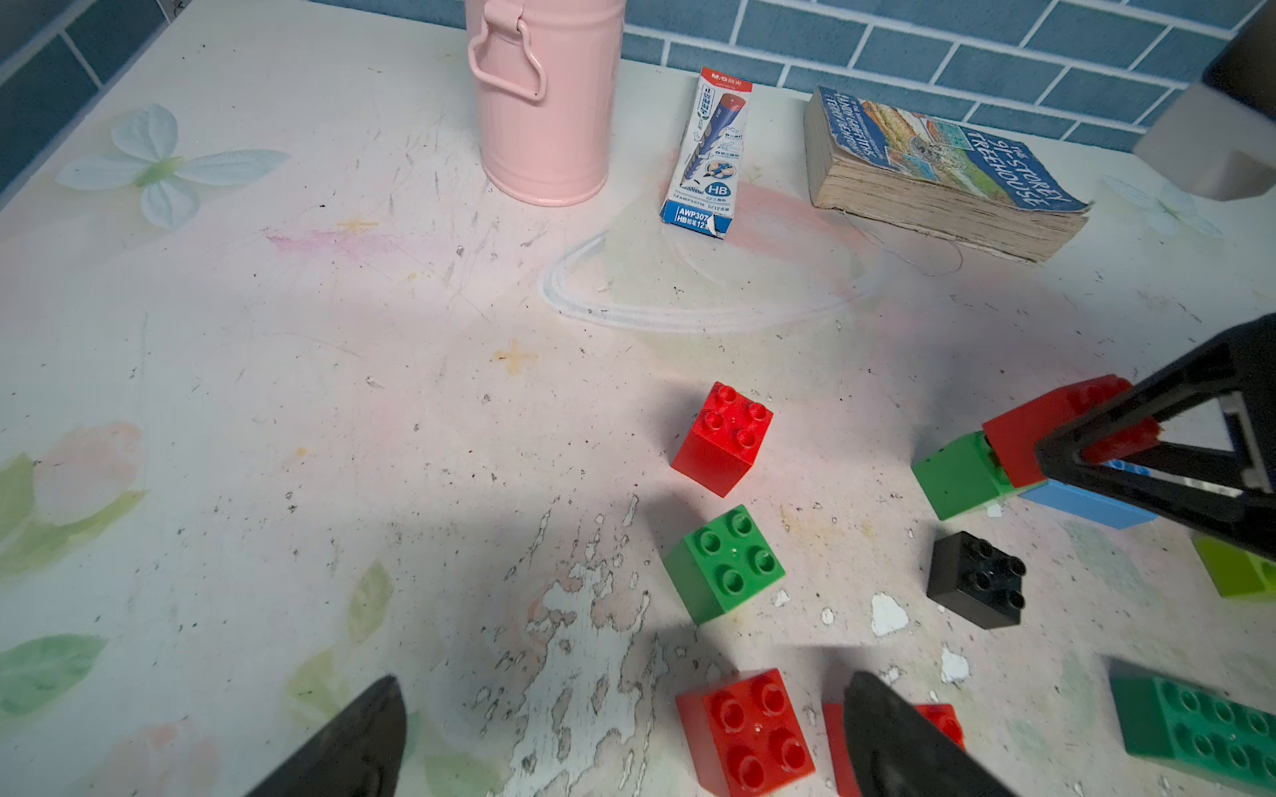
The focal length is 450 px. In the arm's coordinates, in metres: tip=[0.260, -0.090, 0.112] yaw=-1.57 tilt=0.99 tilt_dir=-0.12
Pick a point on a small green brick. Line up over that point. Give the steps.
Small green brick: pixel (724, 566)
Spot straight below the gripper: (578, 686)
Error right in the image ≈ 0.053 m
Error up in the image ≈ 0.039 m
Image right, in the arm's axes = (cos(yaw), sin(yaw)) = (cos(-1.57), sin(-1.57)) = (0.001, -1.000)
Image up, in the arm's axes = (-sin(yaw), cos(yaw)) = (1.000, 0.001)
Move = error right * image right + error up * image up = 0.053 * (0.001, -1.000) + 0.039 * (1.000, 0.001) = (0.039, -0.053) m
Target = tip + move = (0.260, -0.090) + (0.039, -0.053) = (0.299, -0.143) m
Distance to move = sqrt(0.039^2 + (-0.053)^2) = 0.066 m
Lined up to begin with (within 0.02 m)? 0.066 >= 0.02, so no
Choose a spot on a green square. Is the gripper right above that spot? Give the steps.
Green square: pixel (963, 479)
Spot straight below the gripper: (578, 686)
Error right in the image ≈ 0.192 m
Error up in the image ≈ 0.087 m
Image right, in the arm's axes = (cos(yaw), sin(yaw)) = (cos(-1.57), sin(-1.57)) = (0.001, -1.000)
Image up, in the arm's axes = (-sin(yaw), cos(yaw)) = (1.000, 0.001)
Move = error right * image right + error up * image up = 0.192 * (0.001, -1.000) + 0.087 * (1.000, 0.001) = (0.087, -0.192) m
Target = tip + move = (0.260, -0.090) + (0.087, -0.192) = (0.347, -0.282) m
Distance to move = sqrt(0.087^2 + (-0.192)^2) = 0.211 m
Lined up (within 0.02 m)? 0.211 >= 0.02, so no
